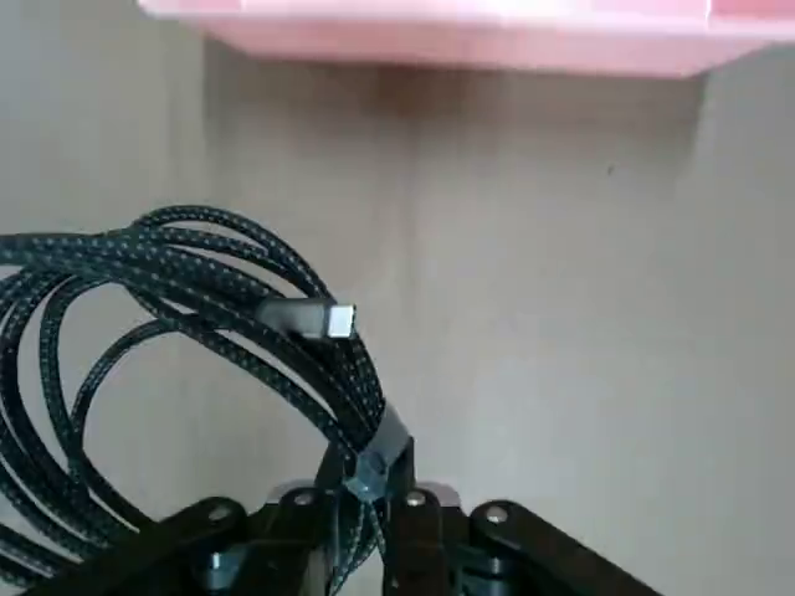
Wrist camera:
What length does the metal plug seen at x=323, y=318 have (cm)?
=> 2.7cm.
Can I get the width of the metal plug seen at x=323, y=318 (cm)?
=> 1.2cm.
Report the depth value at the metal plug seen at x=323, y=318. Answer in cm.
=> 14.0cm.
